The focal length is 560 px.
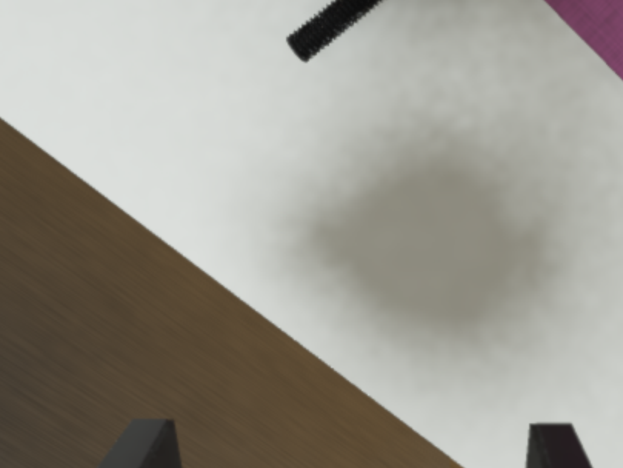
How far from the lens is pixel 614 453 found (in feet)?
0.92

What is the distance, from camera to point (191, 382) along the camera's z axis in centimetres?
44.9

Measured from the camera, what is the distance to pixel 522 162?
22.1 centimetres

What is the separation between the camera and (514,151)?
0.22 m

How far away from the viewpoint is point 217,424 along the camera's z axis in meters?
0.44

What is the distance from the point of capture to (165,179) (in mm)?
251

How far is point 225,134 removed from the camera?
0.24 meters
